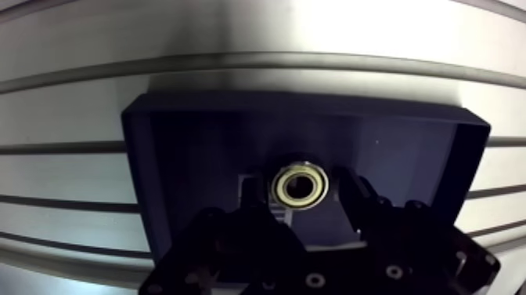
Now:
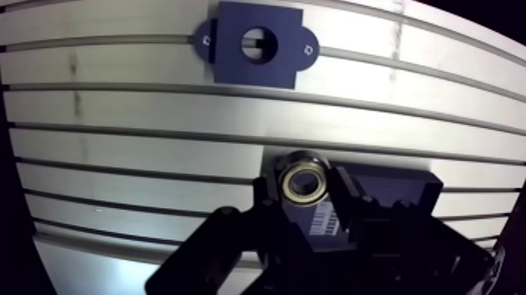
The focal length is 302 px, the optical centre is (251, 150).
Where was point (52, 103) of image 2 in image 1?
out of view
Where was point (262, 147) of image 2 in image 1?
[115, 82]
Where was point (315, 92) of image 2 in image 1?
out of view
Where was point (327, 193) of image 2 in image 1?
on the gripper
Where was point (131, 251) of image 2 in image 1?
[23, 256]
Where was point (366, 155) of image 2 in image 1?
[325, 75]
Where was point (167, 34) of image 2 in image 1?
out of view
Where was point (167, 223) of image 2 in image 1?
[40, 218]
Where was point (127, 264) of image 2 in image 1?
[22, 272]
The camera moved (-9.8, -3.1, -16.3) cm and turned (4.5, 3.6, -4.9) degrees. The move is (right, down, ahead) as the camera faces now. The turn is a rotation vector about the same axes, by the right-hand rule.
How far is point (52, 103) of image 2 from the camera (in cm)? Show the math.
Same point in image 1: out of view, so can't triangulate
Estimated depth: about 29.3 cm
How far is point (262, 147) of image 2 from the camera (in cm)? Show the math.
Same point in image 1: (115, 82)
Lens distortion: too large to triangulate
Estimated depth: about 32.1 cm
